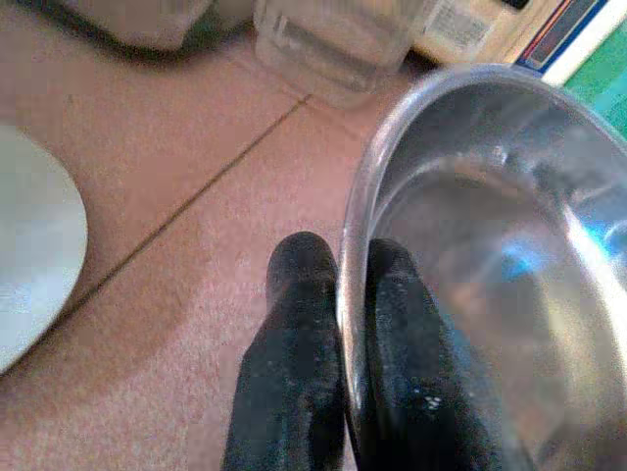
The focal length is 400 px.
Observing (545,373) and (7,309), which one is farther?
(545,373)

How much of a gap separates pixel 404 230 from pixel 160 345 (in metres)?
0.086

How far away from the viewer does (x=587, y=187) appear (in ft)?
0.506

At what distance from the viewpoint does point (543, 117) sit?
0.452 feet

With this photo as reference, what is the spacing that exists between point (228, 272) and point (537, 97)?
0.119 meters

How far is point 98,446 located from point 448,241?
126 millimetres

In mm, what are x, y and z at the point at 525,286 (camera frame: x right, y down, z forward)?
(87, 21, 161)

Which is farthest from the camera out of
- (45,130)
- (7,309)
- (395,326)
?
(45,130)

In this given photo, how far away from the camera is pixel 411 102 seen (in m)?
0.090

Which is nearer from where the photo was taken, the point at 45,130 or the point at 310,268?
the point at 310,268

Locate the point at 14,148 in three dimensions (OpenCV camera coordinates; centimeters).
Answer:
(-9.9, -2.9, 12.8)

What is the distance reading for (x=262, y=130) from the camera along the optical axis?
0.594ft

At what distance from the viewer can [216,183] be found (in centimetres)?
15.3

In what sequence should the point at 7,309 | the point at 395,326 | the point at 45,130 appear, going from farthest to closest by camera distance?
the point at 45,130, the point at 7,309, the point at 395,326

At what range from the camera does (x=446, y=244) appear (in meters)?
0.148

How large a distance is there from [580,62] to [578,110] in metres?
0.106

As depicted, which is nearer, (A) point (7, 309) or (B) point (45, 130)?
(A) point (7, 309)

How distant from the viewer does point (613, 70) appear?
20.5 cm

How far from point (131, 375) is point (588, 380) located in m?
0.161

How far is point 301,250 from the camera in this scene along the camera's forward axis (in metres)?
0.093

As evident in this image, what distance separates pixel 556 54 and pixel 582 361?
0.536 ft

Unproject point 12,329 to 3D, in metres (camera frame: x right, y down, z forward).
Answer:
(-0.076, 0.023, 0.097)

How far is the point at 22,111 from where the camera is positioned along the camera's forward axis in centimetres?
14.1
